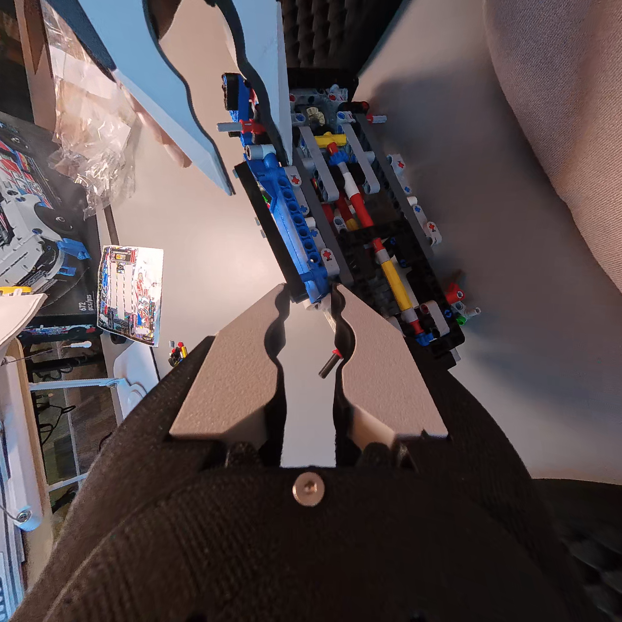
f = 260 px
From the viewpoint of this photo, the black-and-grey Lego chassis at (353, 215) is 17.5 centimetres away.
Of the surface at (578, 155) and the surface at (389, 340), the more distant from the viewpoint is the surface at (578, 155).
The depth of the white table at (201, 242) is 36.2 centimetres.
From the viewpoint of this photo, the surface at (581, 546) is 14.7 centimetres away.
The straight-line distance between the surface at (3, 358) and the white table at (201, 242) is 28.6 centimetres.
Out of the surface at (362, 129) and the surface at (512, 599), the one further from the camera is the surface at (362, 129).
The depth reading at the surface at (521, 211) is 17.1 centimetres.
